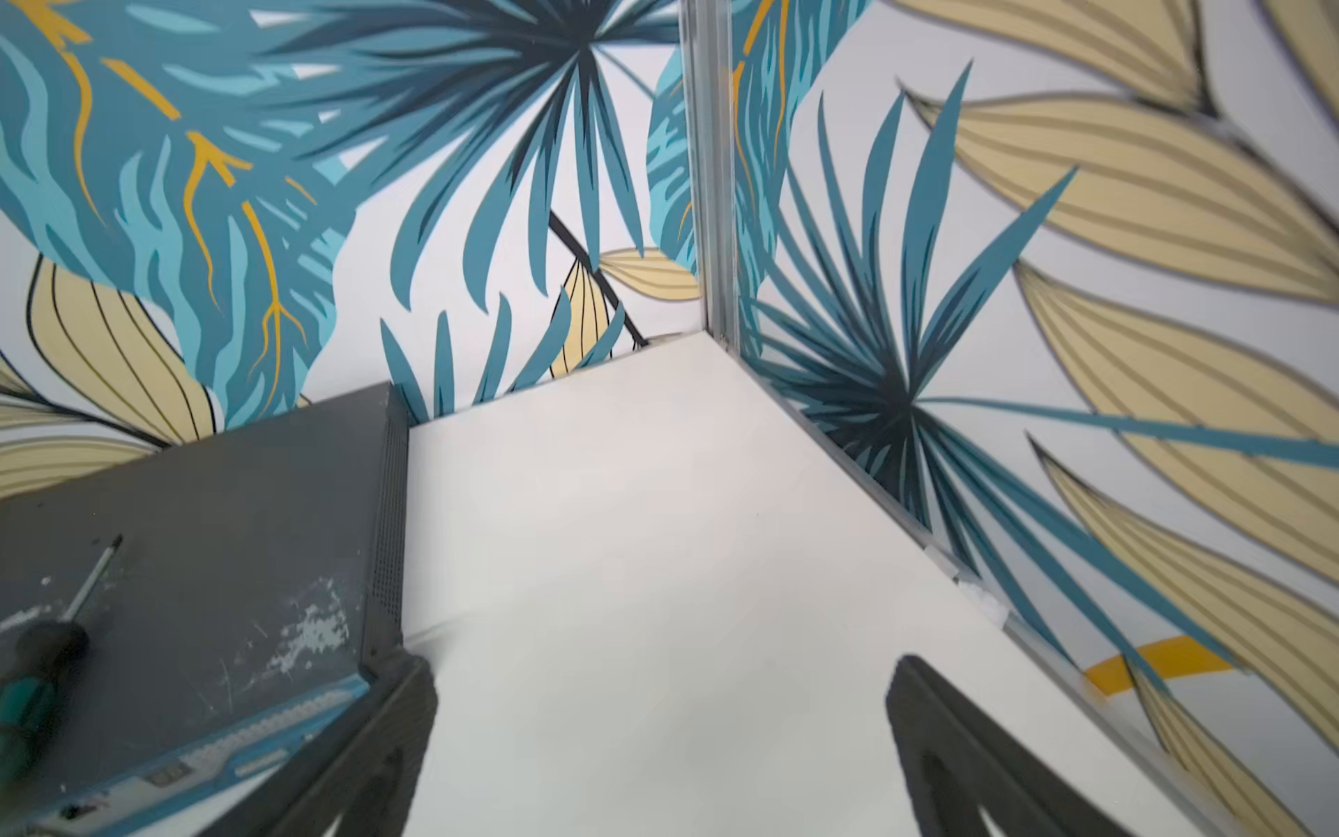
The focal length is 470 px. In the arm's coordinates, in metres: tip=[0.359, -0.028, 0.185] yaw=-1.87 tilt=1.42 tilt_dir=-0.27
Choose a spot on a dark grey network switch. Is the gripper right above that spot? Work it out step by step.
Dark grey network switch: pixel (194, 549)
Going straight down, the gripper lands: below the picture
Gap right in the picture ~ -0.337 m
Gap up in the picture ~ 0.158 m
Picture right, in the arm's axes = (cos(yaw), sin(yaw)) = (cos(-1.87), sin(-1.87)) = (-0.295, -0.956)
Picture up, in the arm's axes = (-sin(yaw), cos(yaw)) = (0.956, -0.295)
Move = gap right * picture right + gap up * picture up = -0.337 * (-0.295, -0.956) + 0.158 * (0.956, -0.295) = (0.250, 0.276) m
Target = tip + move = (0.359, -0.028) + (0.250, 0.276) = (0.609, 0.248) m
Distance to move = sqrt(0.250**2 + 0.276**2) = 0.372 m
Lined up (within 0.02 m)? 0.372 >= 0.02, so no
